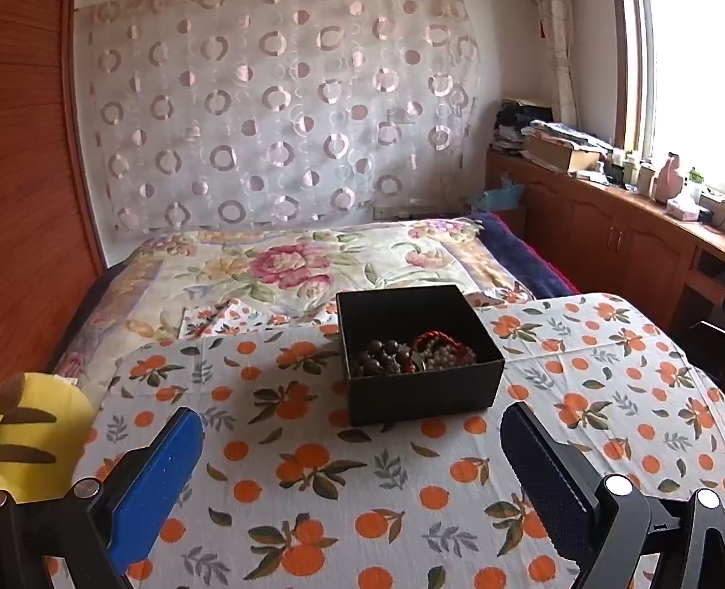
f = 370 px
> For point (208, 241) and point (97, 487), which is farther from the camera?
Point (208, 241)
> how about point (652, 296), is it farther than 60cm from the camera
Yes
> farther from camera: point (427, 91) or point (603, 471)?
Point (427, 91)
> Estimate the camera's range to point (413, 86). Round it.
190cm
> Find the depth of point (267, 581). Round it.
18cm
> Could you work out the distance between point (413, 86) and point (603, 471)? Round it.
214cm
